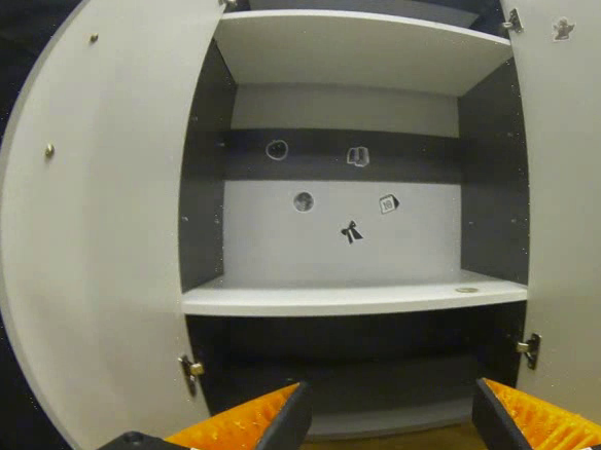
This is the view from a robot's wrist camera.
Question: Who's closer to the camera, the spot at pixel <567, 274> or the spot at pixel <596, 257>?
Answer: the spot at pixel <596, 257>

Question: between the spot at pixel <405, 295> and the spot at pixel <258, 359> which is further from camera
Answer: the spot at pixel <258, 359>

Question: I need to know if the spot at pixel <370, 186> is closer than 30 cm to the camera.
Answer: no

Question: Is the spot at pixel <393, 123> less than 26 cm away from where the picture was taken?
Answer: no

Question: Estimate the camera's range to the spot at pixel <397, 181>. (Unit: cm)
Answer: approximately 61.6 cm

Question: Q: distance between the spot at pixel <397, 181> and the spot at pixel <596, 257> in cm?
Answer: approximately 41.7 cm

